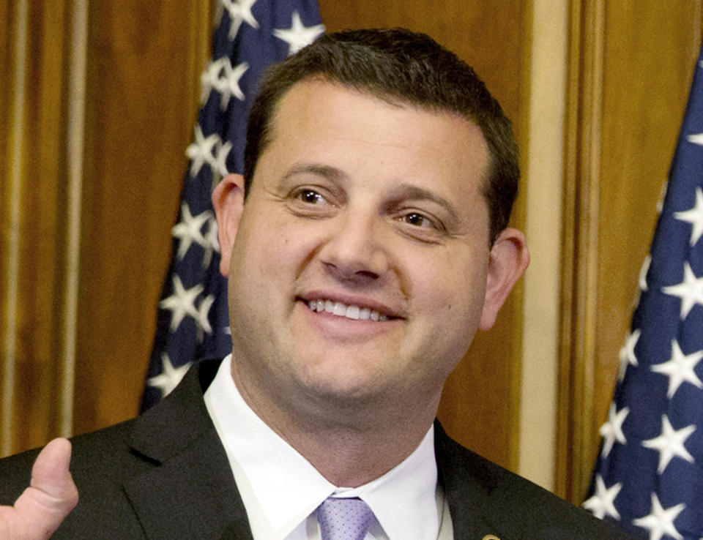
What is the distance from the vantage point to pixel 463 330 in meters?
3.56

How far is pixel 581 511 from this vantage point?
13.1ft

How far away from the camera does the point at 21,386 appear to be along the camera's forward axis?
4.88 meters

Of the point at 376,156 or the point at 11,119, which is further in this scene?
the point at 11,119

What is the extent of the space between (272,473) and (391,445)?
263 millimetres

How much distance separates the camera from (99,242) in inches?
202

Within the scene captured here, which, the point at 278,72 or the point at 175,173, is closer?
the point at 278,72

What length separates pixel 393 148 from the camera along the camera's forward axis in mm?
3437

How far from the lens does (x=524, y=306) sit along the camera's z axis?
539 cm

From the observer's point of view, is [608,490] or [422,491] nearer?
[422,491]

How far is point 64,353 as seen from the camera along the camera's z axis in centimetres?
497

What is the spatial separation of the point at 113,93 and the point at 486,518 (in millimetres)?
1929

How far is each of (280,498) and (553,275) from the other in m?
2.22

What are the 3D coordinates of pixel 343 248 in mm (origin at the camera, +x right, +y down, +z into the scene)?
(-13, -35, 3264)

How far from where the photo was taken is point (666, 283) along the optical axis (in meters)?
4.69

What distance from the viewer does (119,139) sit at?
203 inches

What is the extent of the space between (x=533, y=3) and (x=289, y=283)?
2319 millimetres

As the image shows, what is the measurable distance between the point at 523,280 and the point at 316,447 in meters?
1.98

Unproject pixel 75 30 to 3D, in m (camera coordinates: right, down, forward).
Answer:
(-0.71, -0.61, 5.12)

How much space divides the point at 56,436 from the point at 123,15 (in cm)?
113

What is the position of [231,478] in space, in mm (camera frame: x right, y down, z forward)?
(-196, 341, 3275)
